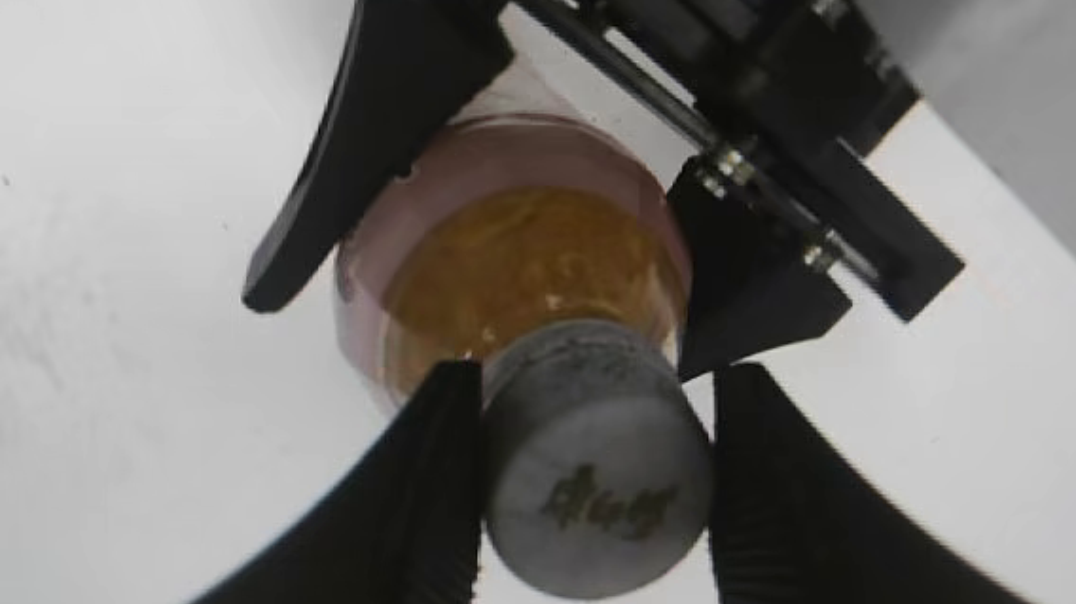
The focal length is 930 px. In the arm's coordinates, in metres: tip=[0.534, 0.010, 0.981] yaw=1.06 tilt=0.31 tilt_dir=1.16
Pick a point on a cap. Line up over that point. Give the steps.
Cap: at (593, 479)
Where the gripper would land: (602, 435)
Error right in the image: about -0.007 m
Error up in the image: about 0.006 m, after correcting for the viewing angle (in raw pixels, the point is below the landing spot)
Image right, in the arm's axes = (cos(yaw), sin(yaw)) = (cos(1.06), sin(1.06)) = (0.489, 0.872)
Image up, in the arm's axes = (-sin(yaw), cos(yaw)) = (-0.872, 0.489)
Move = error right * image right + error up * image up = -0.007 * (0.489, 0.872) + 0.006 * (-0.872, 0.489) = (-0.009, -0.003) m
New position = tip + move = (0.534, 0.010) + (-0.009, -0.003) = (0.525, 0.007) m
Distance to move = sqrt((-0.009)^2 + (-0.003)^2) = 0.009 m
Lined up before moving (within 0.02 m)? 0.009 < 0.02, so yes
